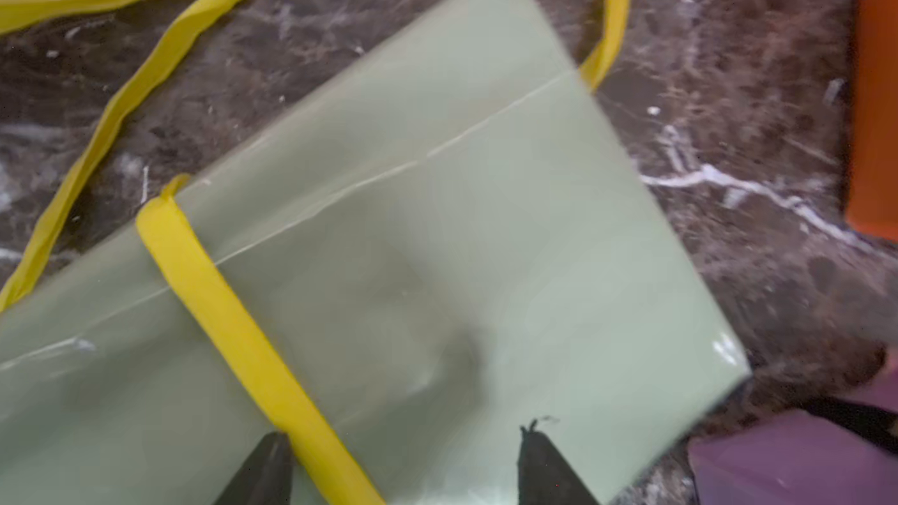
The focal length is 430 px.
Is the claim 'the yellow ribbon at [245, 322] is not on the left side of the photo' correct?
no
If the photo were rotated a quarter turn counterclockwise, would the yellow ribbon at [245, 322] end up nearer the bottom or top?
bottom
